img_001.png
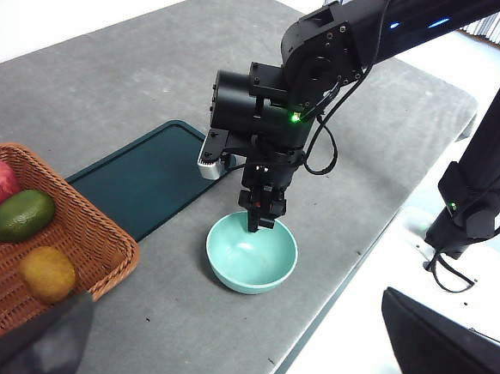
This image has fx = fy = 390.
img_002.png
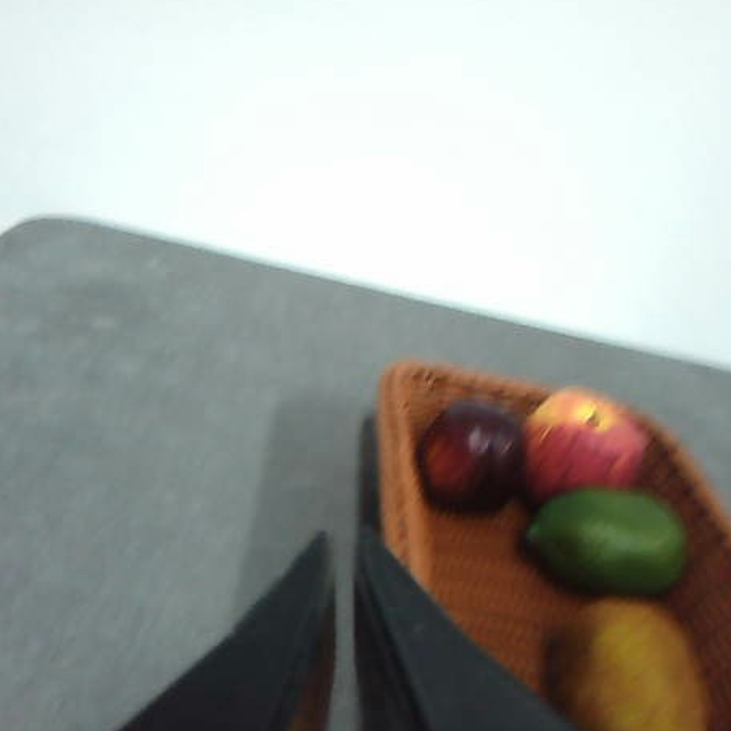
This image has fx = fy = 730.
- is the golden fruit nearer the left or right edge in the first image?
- Left
